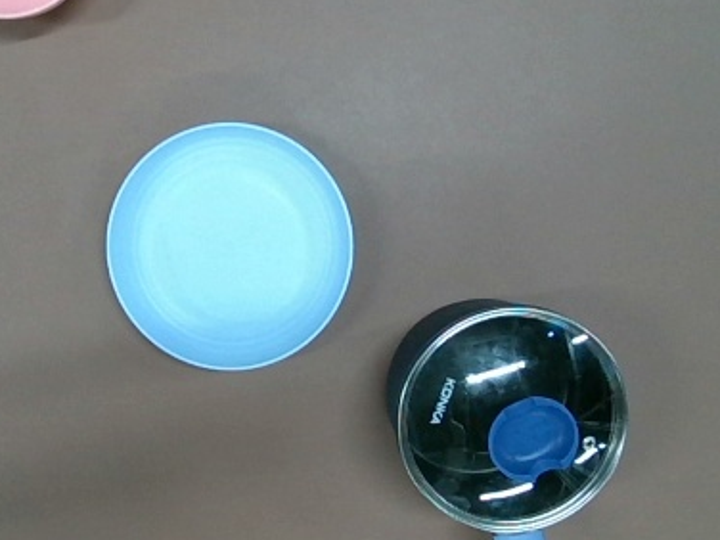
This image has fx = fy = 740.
Give me the depth of the spot at pixel (129, 161). Answer in a sentence. -> The distance between the lens and the spot at pixel (129, 161) is 0.600 metres.
distance from camera to the spot at pixel (602, 495)? Answer in a sentence. -> The spot at pixel (602, 495) appears at a camera distance of 0.671 metres.
What's the range from the camera to the spot at pixel (25, 512)? Answer in a sentence. -> The spot at pixel (25, 512) is at a depth of 0.610 metres.
depth from camera for the spot at pixel (437, 349)
Answer in a sentence. -> The camera depth at the spot at pixel (437, 349) is 0.556 metres.
